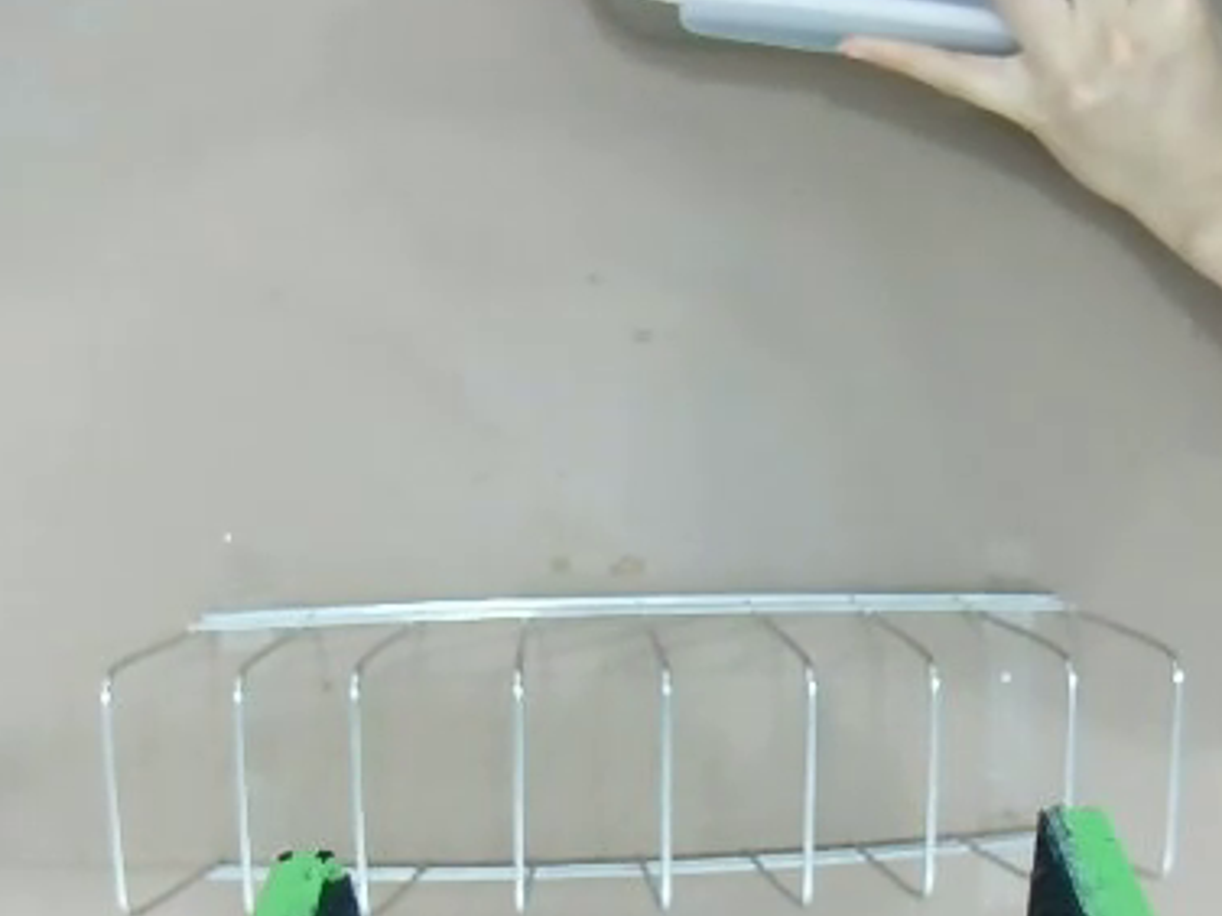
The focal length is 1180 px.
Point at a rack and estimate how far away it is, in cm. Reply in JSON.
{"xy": [937, 641], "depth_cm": 40.8}
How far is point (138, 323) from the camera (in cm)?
36.7
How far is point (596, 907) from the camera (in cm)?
39.6
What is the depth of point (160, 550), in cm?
37.3
